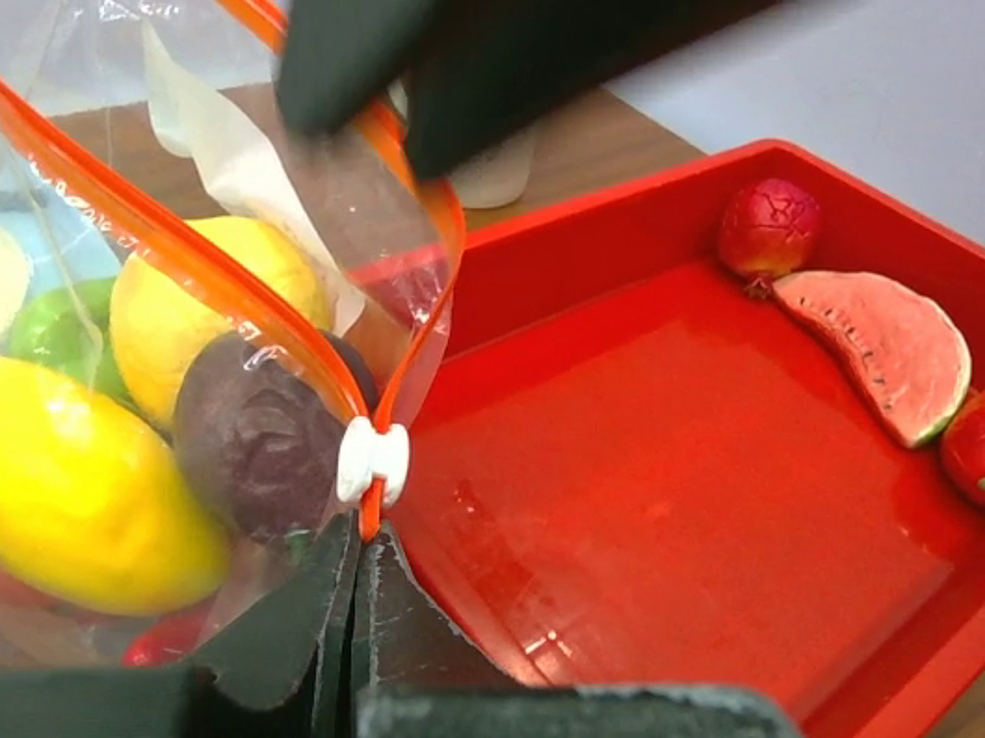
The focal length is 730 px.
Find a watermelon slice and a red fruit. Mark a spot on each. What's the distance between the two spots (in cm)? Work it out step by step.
Watermelon slice: at (902, 350), depth ≈ 44.1 cm
Red fruit: at (770, 229), depth ≈ 47.9 cm
Gap in the image plane ≈ 10.5 cm
Depth gap = 47.9 - 44.1 = 3.8 cm
Total distance = √(gap in the image plane² + depth gap²) = √(10.5² + 3.8²) = 11.2 cm
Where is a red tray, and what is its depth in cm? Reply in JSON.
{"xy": [658, 491], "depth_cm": 38.2}
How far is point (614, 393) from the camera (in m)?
0.43
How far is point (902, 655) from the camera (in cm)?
28.7
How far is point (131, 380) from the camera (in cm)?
15.5
